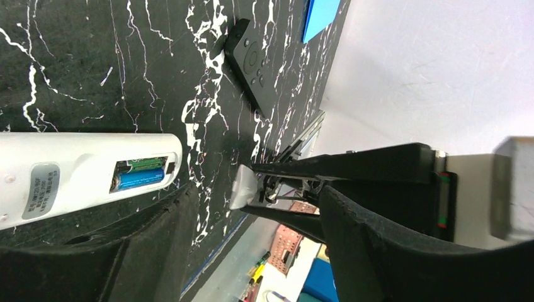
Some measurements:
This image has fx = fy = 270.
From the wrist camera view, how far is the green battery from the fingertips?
0.084 m
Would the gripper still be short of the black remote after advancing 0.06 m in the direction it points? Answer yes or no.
yes
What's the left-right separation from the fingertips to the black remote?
0.015 m to the left
